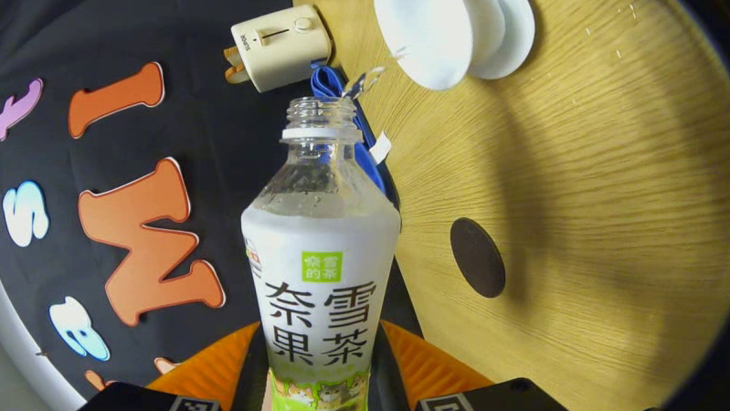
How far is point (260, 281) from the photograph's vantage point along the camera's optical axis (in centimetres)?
9.1

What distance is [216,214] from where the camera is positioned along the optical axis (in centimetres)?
51.4

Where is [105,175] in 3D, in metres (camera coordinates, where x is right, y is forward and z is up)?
(-0.560, 0.448, 0.074)

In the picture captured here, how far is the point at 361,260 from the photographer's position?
0.087m

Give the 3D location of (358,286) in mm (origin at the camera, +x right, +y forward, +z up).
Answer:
(-1, 89, -29)

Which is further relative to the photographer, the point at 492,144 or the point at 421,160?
the point at 421,160

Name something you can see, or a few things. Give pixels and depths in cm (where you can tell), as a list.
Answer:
- bench (600, 169)
- water bottle (320, 269)
- dark coaster (477, 258): 28.5 cm
- teacup (424, 35)

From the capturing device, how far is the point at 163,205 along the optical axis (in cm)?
48.2

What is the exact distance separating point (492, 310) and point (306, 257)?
0.280 meters

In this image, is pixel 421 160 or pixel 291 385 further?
pixel 421 160

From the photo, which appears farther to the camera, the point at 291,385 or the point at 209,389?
the point at 291,385

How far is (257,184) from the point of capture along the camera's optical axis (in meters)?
0.546

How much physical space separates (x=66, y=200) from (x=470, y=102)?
2.676 feet

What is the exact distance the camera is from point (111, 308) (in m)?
0.441

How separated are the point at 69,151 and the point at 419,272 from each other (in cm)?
84.7

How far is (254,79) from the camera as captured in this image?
0.435 m

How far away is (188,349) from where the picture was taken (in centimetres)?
47.8

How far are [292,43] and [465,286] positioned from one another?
0.468m
